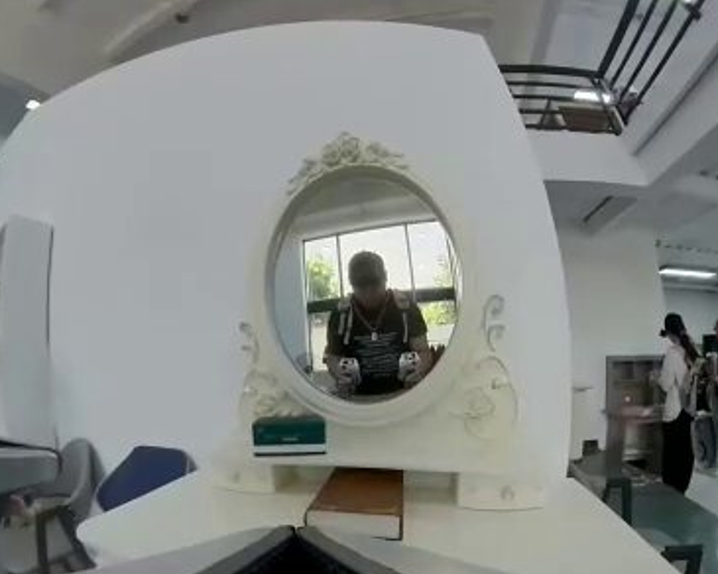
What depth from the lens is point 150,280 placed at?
0.84 m

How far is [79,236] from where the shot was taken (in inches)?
39.52

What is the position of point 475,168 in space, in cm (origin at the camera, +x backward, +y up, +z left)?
(-71.4, 28.5, -27.2)

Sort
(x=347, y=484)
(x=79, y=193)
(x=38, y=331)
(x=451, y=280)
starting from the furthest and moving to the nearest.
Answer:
(x=79, y=193) → (x=38, y=331) → (x=451, y=280) → (x=347, y=484)

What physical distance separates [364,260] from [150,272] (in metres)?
0.69

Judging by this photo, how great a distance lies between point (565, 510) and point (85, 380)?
154.4 centimetres

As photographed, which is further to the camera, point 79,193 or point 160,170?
point 79,193

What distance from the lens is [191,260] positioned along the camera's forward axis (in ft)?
2.65

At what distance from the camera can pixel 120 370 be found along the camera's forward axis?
0.80 meters

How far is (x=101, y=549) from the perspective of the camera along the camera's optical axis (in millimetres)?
235

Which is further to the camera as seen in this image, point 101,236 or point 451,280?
point 101,236

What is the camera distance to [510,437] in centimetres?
55.1

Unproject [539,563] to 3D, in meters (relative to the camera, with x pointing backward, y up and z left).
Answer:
(-0.267, -0.341, -0.271)

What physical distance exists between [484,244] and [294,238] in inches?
17.51

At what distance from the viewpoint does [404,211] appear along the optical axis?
2.357 feet

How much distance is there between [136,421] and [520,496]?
1106mm

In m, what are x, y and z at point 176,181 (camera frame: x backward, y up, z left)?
(-0.890, 0.381, 0.577)

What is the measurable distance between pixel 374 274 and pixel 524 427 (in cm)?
46.8

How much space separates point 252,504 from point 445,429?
43.7 centimetres

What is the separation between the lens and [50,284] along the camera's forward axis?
1.01 metres

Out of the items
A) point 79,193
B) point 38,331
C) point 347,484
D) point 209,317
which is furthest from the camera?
point 79,193

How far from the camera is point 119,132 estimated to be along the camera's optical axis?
107.5 centimetres

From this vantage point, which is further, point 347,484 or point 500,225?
point 500,225
